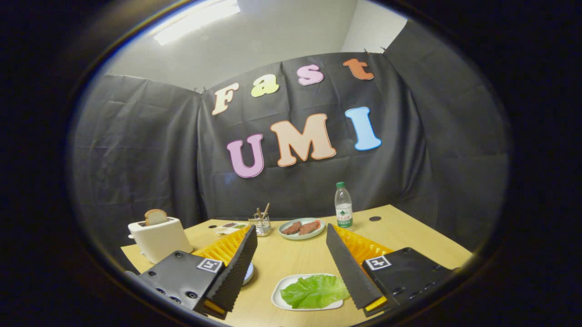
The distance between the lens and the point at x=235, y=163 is 105.4cm.
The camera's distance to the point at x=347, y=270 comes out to 7.7cm.
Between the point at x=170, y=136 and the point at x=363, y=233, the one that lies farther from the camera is the point at x=170, y=136.
